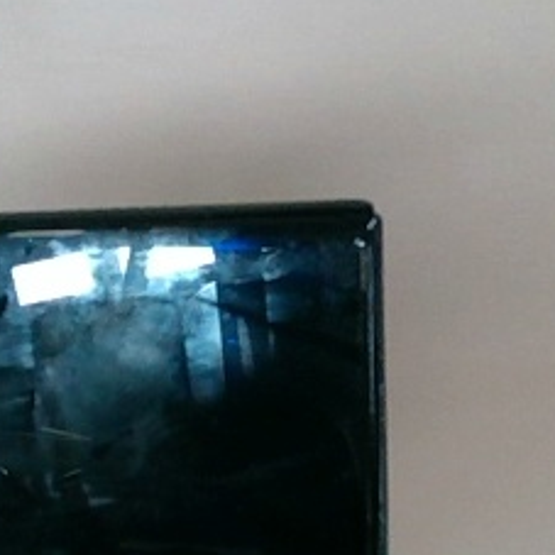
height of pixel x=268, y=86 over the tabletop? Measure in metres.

Approximately 0.000 m

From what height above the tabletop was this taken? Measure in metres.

Approximately 0.349 m

